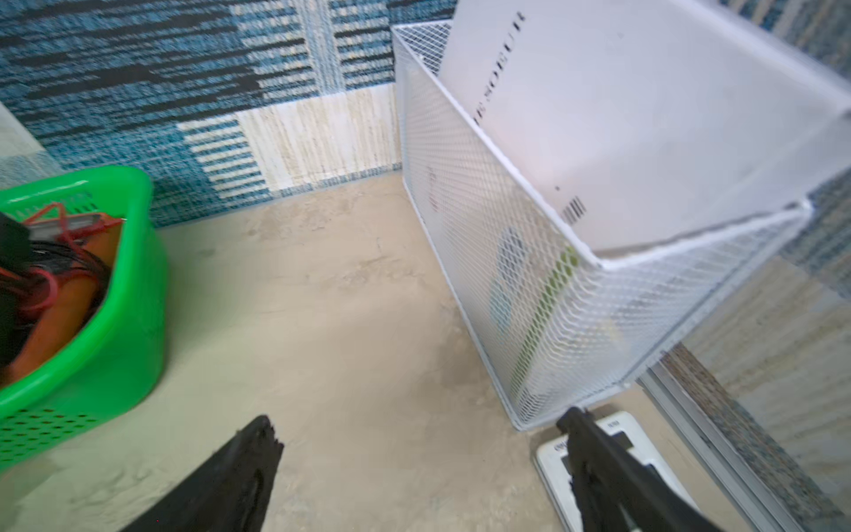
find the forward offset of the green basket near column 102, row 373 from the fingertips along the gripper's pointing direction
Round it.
0.09 m

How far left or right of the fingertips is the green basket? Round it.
0.23 m to the left

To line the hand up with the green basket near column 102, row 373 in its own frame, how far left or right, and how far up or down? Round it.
0.23 m to the left; 0.07 m down

